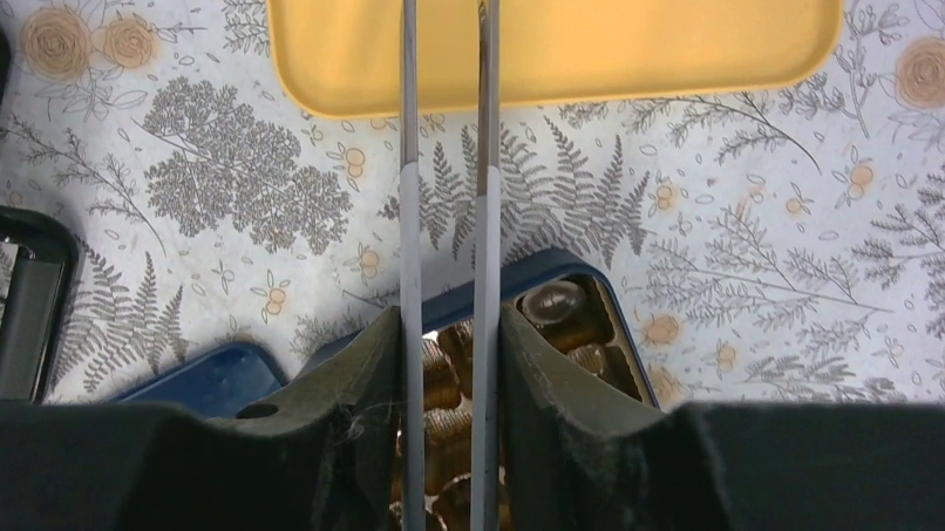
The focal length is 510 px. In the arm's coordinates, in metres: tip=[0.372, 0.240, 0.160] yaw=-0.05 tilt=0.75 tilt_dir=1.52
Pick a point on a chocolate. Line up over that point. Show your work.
Chocolate: at (553, 303)
Where the gripper would land: (452, 253)
Gap right in the picture ~ 0.055 m
Gap up in the picture ~ -0.024 m
Picture right, in the arm's axes = (cos(yaw), sin(yaw)) = (cos(-0.05), sin(-0.05)) = (0.999, -0.050)
Picture up, in the arm's axes = (-sin(yaw), cos(yaw)) = (0.050, 0.999)
Move = gap right * picture right + gap up * picture up = 0.055 * (0.999, -0.050) + (-0.024) * (0.050, 0.999) = (0.054, -0.027) m
Goal = tip + move = (0.372, 0.240) + (0.054, -0.027) = (0.426, 0.213) m
Length of the move = sqrt(0.054**2 + (-0.027)**2) = 0.060 m
Lined up before moving (within 0.02 m)? 0.060 >= 0.02, so no
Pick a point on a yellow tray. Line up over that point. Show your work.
Yellow tray: at (654, 39)
Where the gripper would land: (452, 253)
Gap right in the picture ~ 0.114 m
Gap up in the picture ~ 0.121 m
Picture right, in the arm's axes = (cos(yaw), sin(yaw)) = (cos(-0.05), sin(-0.05)) = (0.999, -0.050)
Picture up, in the arm's axes = (-sin(yaw), cos(yaw)) = (0.050, 0.999)
Move = gap right * picture right + gap up * picture up = 0.114 * (0.999, -0.050) + 0.121 * (0.050, 0.999) = (0.120, 0.115) m
Goal = tip + move = (0.372, 0.240) + (0.120, 0.115) = (0.492, 0.355) m
Length of the move = sqrt(0.120**2 + 0.115**2) = 0.166 m
Lined up before moving (within 0.02 m)? 0.166 >= 0.02, so no
